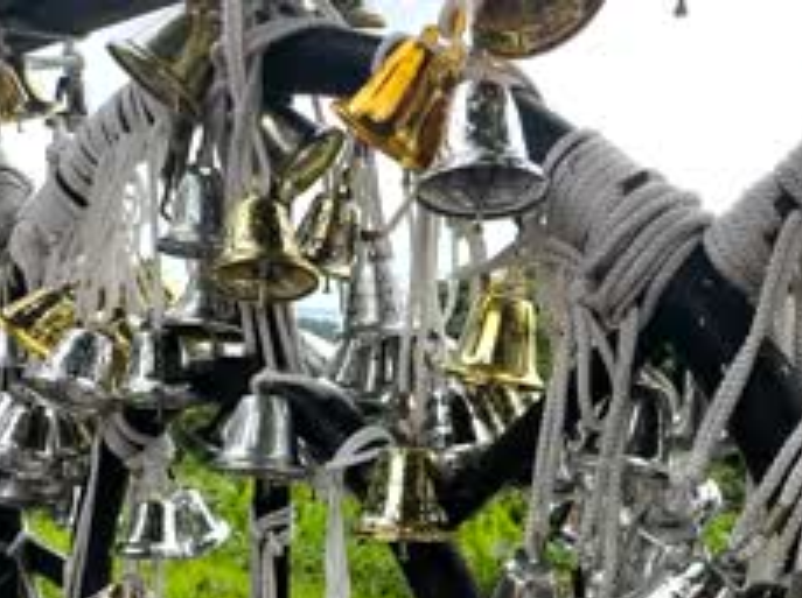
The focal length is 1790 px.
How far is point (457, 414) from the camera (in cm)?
62.5
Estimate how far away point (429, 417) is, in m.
0.608
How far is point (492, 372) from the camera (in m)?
0.607
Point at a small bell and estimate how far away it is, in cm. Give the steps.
Pixel: (485, 159)
Edges: (478, 218), (492, 75)
Span in pixels = sqrt((492 - 478)**2 + (218 - 75)**2) = 144 px
True span ~ 4.0 cm
Depth = focal length * true span / span in pixels = 1790 * 4.0 / 144 = 49.7 cm
